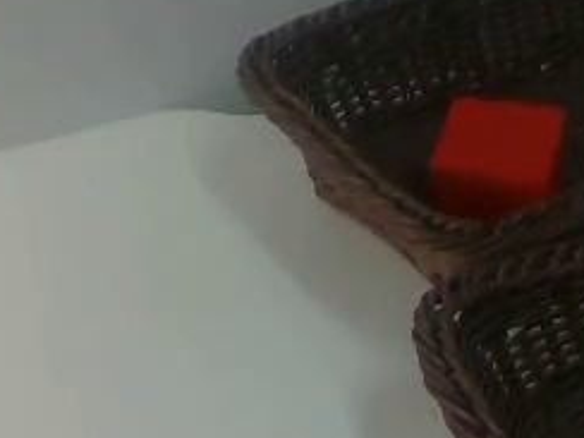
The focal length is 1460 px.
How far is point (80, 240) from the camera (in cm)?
68.1
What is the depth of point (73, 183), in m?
0.716
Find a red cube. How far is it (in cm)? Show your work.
Position in the image: (494, 156)
Edge pixels: (433, 154), (559, 166)
Size in the image = sqrt((559 - 433)^2 + (166 - 154)^2) = 127 px
Physical size: about 5.3 cm
Depth = focal length * physical size / size in the image = 1460 * 5.3 / 127 = 60.9 cm
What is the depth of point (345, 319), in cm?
63.4
